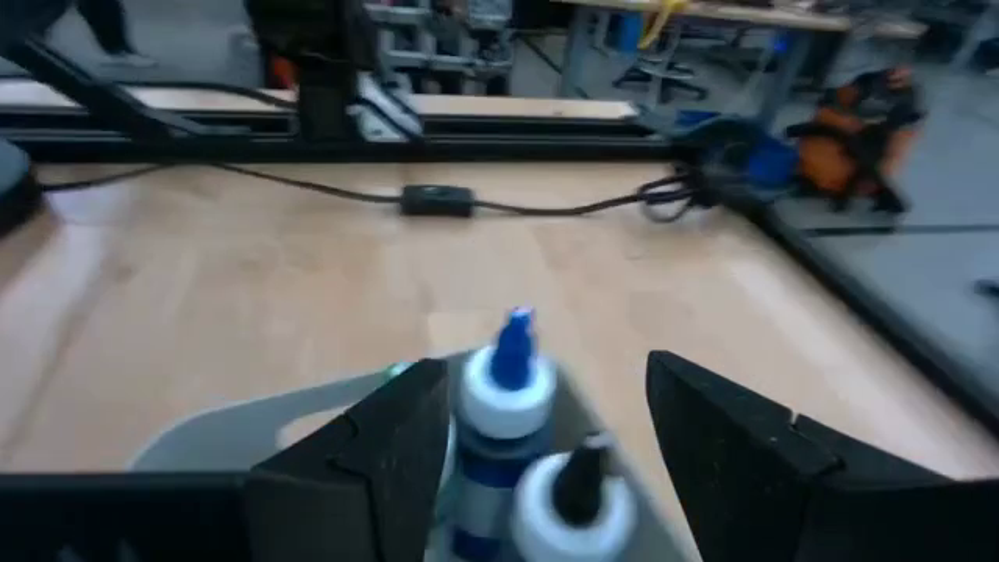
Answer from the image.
The blue-tipped bottle at (500, 389) — how far ahead of the fingertips along the approach axis?
A. 0.056 m
B. 0.029 m
=> B.
Do we move right or left to line up with the blue-tipped bottle at (500, 389)?
A. right
B. left
=> B.
For the gripper to line up with the blue-tipped bottle at (500, 389), what vertical move in the tool frame is needed?
A. down 0.023 m
B. up 0.023 m
=> A.
